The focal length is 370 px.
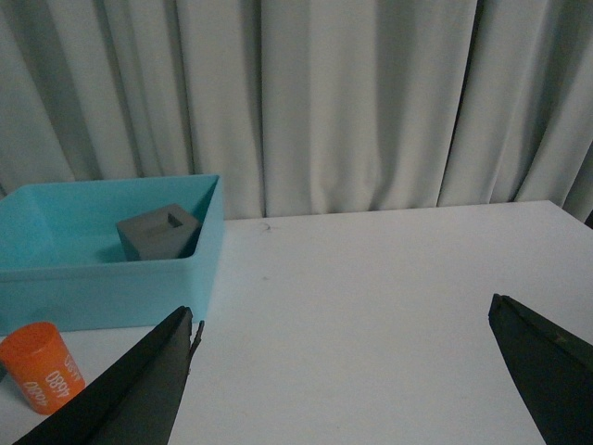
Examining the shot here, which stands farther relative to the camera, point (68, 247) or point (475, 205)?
point (475, 205)

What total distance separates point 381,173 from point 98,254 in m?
0.492

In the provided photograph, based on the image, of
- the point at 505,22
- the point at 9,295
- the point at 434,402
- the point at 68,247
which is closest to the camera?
the point at 434,402

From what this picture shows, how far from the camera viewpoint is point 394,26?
1.745ft

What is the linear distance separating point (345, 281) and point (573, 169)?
0.482m

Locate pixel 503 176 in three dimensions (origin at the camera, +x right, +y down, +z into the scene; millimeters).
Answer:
(380, -93, 675)

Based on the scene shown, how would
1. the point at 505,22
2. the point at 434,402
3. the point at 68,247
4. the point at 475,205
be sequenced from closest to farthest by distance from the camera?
1. the point at 434,402
2. the point at 505,22
3. the point at 68,247
4. the point at 475,205

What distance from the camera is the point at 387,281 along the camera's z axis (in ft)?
1.682

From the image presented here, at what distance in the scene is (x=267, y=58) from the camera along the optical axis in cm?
51.6

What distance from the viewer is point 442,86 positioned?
0.561 m

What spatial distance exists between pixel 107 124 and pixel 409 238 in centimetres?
50.3

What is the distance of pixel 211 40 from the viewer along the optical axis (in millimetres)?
504

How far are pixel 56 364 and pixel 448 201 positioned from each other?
63.7 centimetres

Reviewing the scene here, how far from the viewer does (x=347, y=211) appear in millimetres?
687

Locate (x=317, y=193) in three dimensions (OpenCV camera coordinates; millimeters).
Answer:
(36, -59, 654)

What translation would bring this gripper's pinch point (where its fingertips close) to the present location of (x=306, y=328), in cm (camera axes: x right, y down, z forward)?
(0.3, 9.9, 34.1)

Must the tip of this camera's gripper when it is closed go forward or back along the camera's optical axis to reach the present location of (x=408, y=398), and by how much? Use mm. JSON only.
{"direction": "forward", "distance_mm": 260}

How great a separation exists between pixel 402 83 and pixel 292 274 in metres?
0.336

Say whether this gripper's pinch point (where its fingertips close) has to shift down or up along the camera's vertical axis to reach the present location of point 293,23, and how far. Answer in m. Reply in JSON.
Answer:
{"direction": "up", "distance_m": 0.294}

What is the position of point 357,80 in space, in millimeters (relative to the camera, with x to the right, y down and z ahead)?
(92, -226, 566)

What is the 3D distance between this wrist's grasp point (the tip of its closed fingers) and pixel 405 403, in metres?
0.311

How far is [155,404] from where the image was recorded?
79mm

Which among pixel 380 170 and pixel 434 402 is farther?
pixel 380 170

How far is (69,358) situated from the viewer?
35.1 cm

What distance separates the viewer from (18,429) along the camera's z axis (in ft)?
1.124

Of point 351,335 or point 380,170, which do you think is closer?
point 351,335

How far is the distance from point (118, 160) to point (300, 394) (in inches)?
18.11
